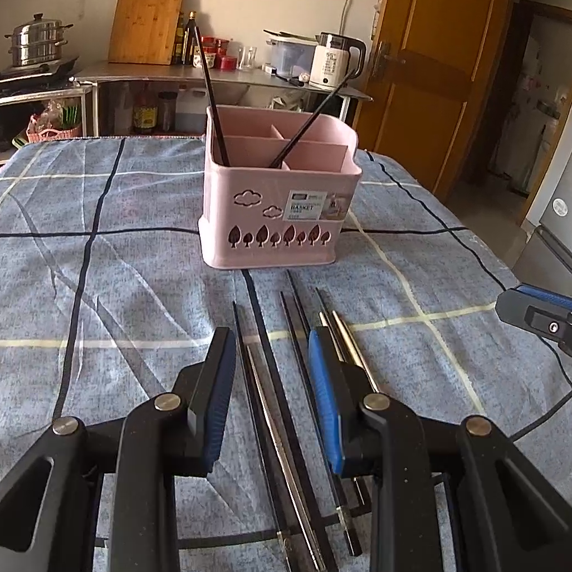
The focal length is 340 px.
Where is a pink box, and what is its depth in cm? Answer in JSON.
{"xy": [265, 216], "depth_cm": 32.5}
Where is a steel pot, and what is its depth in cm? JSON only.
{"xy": [35, 43], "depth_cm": 91.8}
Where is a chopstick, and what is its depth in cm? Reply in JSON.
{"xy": [283, 536], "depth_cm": 15.2}
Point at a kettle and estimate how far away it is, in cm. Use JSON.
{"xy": [333, 48], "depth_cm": 117.4}
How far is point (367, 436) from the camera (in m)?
0.068
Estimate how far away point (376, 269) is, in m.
0.371
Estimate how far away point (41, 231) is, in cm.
33.2
